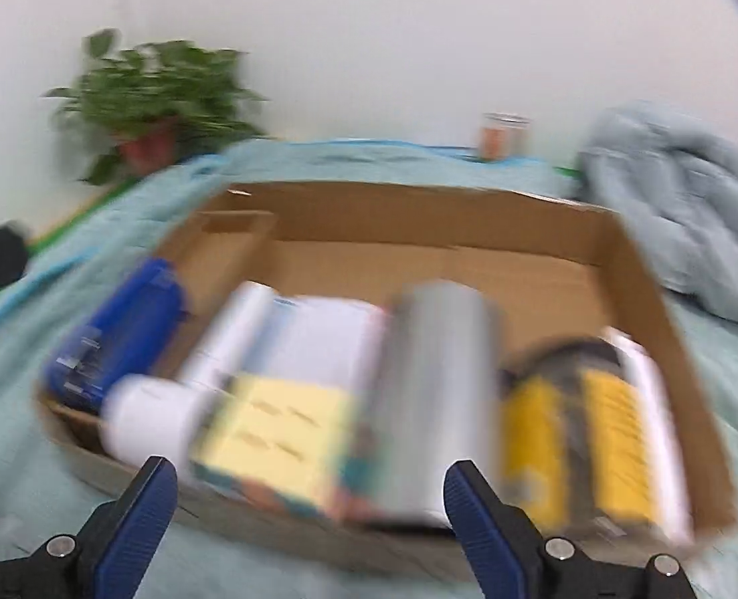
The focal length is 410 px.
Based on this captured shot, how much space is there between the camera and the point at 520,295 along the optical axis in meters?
0.389

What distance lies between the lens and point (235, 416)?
0.176 meters

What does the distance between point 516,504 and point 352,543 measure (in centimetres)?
7.9

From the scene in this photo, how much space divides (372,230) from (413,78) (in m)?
0.541

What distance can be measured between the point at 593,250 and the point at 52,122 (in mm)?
1016

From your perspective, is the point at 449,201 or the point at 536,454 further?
the point at 449,201

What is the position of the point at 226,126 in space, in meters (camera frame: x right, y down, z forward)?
(-0.305, -0.401, 0.832)

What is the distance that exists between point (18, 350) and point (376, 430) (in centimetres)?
41.4

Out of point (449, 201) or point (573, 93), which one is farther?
point (573, 93)

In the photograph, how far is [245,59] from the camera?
2.711ft

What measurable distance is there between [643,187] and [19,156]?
1066mm

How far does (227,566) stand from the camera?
7.64 inches

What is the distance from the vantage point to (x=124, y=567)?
0.200 feet

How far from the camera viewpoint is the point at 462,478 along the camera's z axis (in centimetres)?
10.0

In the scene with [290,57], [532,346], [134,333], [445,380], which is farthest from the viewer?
[290,57]

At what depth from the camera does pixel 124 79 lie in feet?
2.142

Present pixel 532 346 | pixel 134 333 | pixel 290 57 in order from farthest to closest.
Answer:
pixel 290 57 > pixel 532 346 > pixel 134 333

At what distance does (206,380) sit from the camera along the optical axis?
0.217 m

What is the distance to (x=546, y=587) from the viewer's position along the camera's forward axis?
6.2cm

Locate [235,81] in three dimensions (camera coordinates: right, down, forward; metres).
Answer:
(-0.298, -0.540, 0.860)

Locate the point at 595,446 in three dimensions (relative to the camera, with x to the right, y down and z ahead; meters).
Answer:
(0.108, 0.063, 0.161)

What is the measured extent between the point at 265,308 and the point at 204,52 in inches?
29.61

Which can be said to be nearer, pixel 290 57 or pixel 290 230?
pixel 290 230
